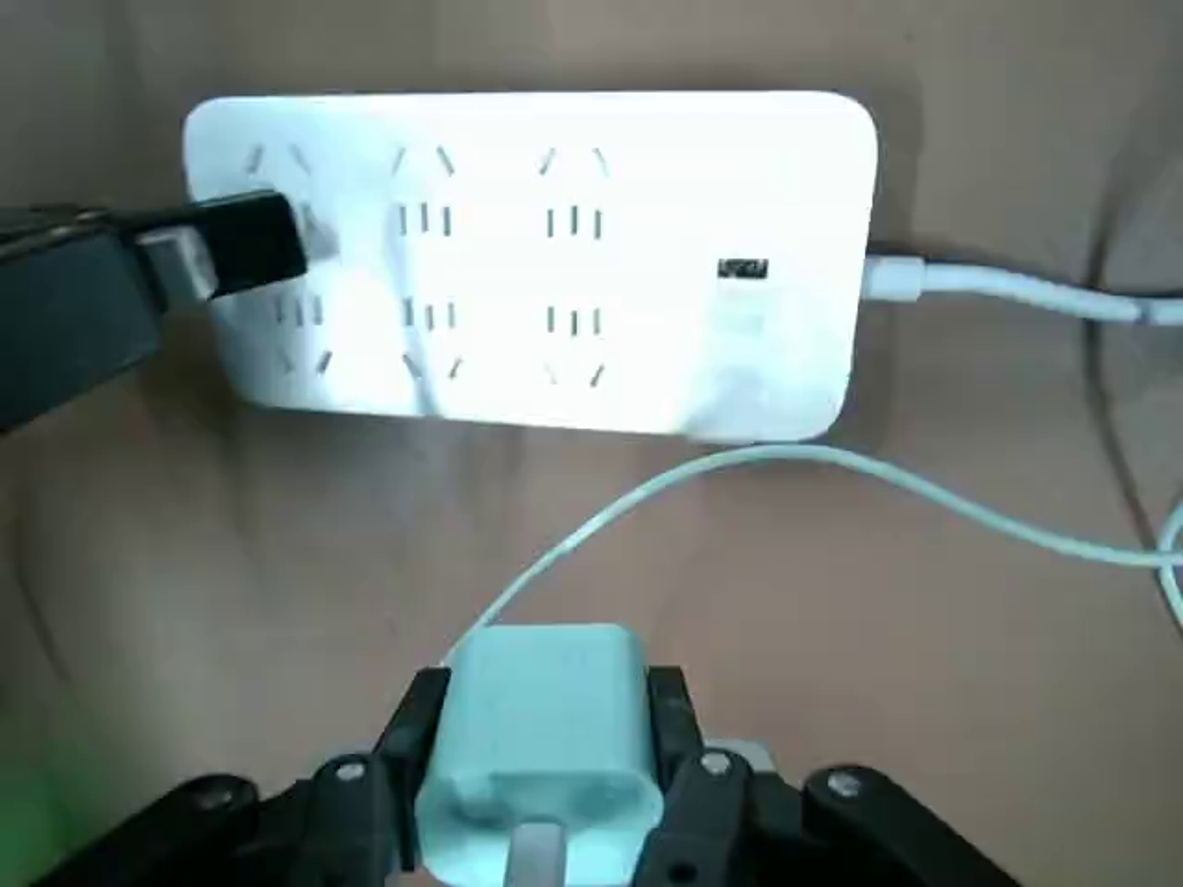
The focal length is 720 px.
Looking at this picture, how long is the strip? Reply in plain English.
16.1cm or so.
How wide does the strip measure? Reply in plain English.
Best guess: 8.6cm.
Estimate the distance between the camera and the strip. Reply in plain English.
Close to 17.6cm.
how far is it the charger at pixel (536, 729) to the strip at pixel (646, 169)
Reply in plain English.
Around 13.1cm, point to point.
